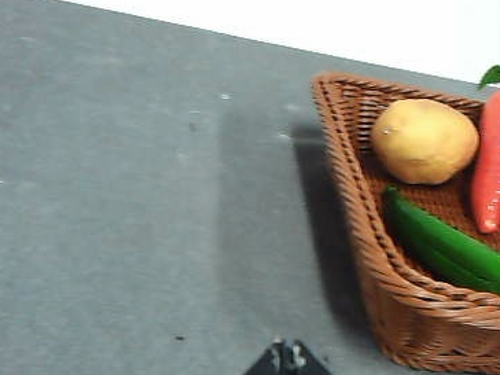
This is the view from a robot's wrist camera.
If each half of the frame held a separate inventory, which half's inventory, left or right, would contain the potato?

right

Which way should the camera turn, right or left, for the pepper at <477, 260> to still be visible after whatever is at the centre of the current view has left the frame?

right

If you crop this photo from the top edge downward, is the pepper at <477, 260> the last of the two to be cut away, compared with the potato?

yes

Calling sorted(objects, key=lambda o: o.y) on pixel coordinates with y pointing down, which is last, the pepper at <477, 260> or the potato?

the pepper

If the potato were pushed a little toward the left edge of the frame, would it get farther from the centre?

no

